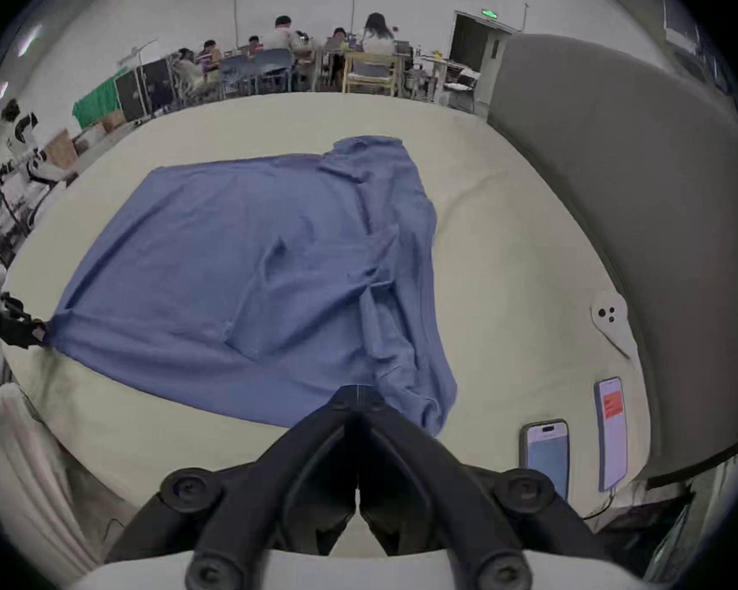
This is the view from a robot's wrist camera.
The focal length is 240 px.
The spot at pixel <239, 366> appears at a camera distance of 8.2 in.
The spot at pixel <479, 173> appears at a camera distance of 19.4 in.
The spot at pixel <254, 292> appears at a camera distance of 9.7 in.
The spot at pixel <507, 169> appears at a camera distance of 21.4 in.
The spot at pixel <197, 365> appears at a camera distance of 7.8 in.
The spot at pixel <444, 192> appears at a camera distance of 16.3 in.
